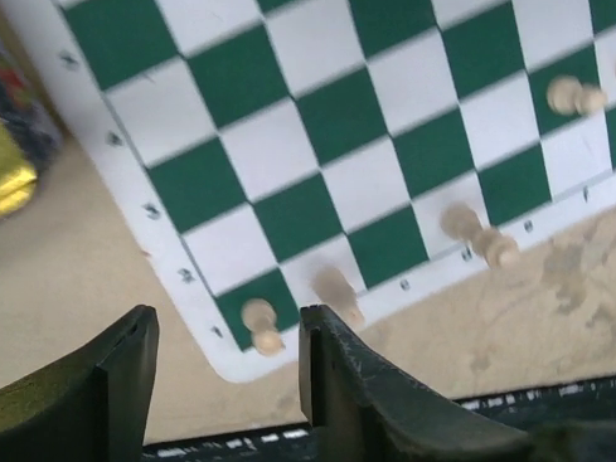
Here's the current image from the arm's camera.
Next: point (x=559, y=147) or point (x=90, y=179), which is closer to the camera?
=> Point (x=90, y=179)
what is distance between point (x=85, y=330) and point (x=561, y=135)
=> ~260 mm
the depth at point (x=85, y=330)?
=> ~259 mm
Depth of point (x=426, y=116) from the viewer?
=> ~264 mm
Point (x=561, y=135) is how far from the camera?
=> ~287 mm
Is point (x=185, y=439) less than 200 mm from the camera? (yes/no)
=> No
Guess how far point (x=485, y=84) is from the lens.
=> ~265 mm
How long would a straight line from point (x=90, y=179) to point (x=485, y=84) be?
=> ~190 mm
